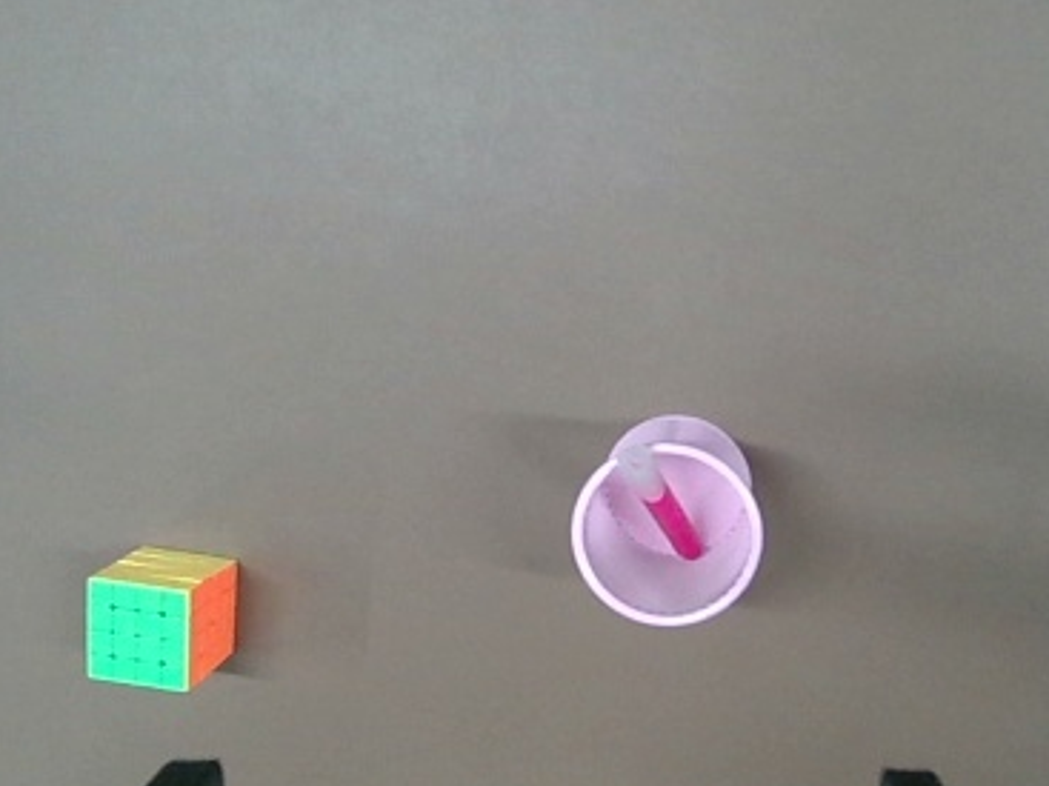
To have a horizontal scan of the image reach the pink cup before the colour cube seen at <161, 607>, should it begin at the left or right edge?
right
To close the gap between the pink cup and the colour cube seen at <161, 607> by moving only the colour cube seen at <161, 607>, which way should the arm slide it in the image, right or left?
right
